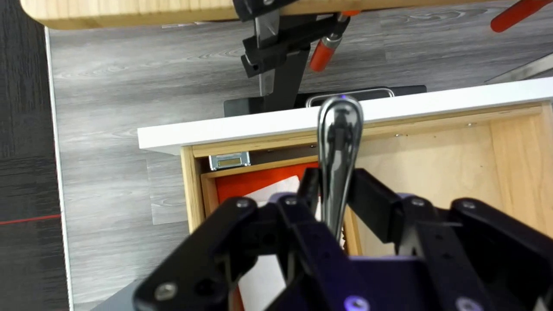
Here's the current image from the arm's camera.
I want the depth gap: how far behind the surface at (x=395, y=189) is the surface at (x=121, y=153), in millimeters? 708 millimetres
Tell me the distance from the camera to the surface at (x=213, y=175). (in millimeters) 328 millimetres
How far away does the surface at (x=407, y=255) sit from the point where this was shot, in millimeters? 101 millimetres
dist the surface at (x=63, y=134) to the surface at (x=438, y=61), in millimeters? 1351 millimetres
